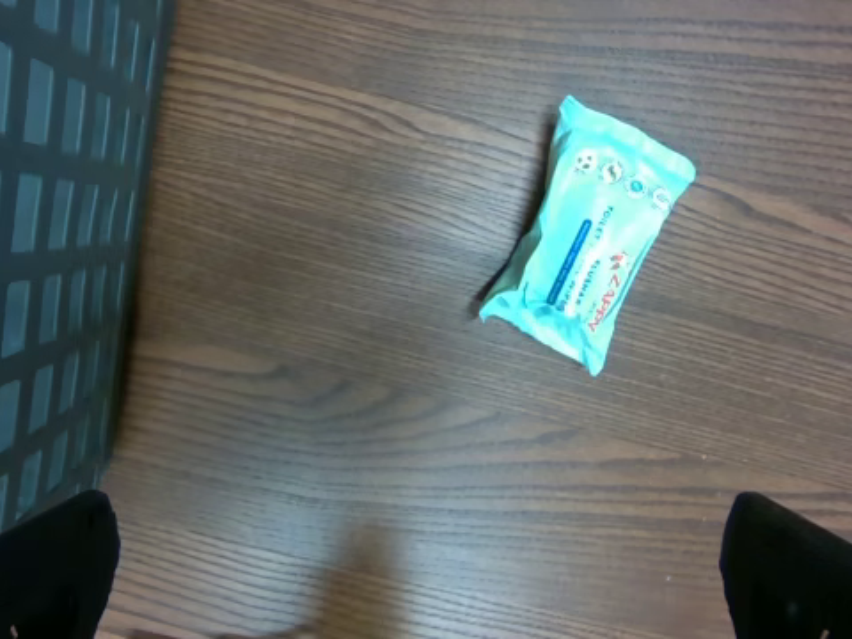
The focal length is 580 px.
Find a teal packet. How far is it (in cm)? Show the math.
Location: (618, 178)
Edge pixels: (532, 337), (634, 127)
Apparent size = √((634 − 532)² + (337 − 127)²) = 233 px
Actual size ≈ 12.4 cm
Depth = focal length × actual size ÷ apparent size = 580 × 12.4 ÷ 233 = 30.9 cm
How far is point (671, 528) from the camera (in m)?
0.364
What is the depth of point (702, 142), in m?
0.328
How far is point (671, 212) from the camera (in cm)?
33.4
